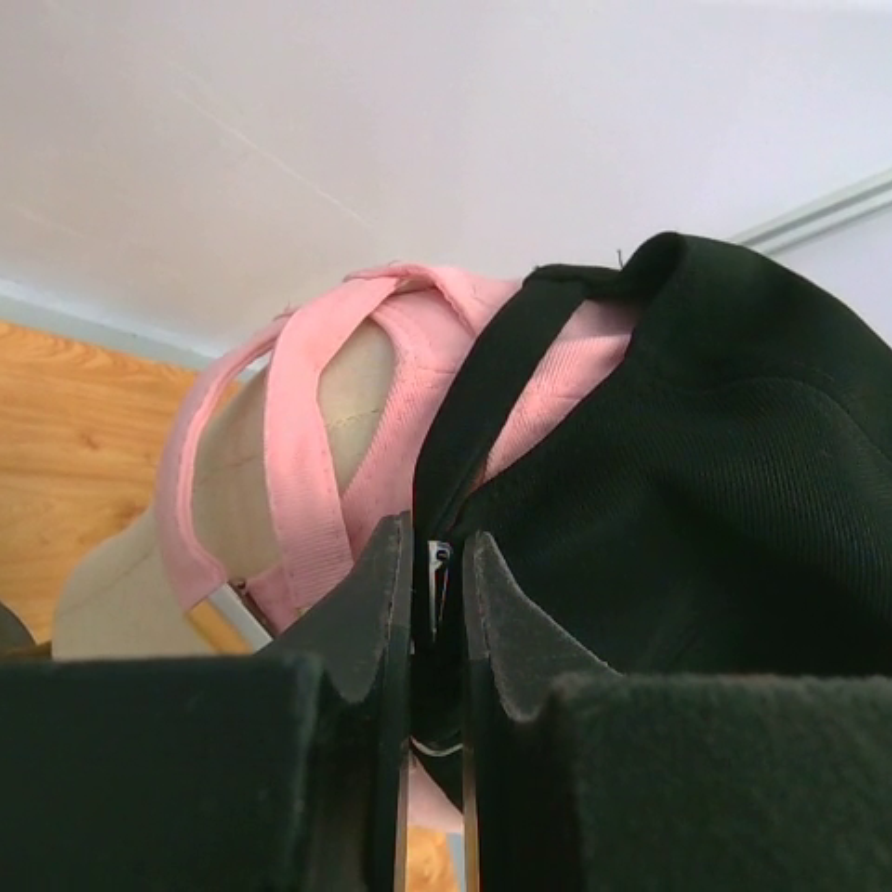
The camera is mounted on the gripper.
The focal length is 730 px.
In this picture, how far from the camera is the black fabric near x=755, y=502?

approx. 6.3in

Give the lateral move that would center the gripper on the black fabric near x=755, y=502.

right by 2.7in

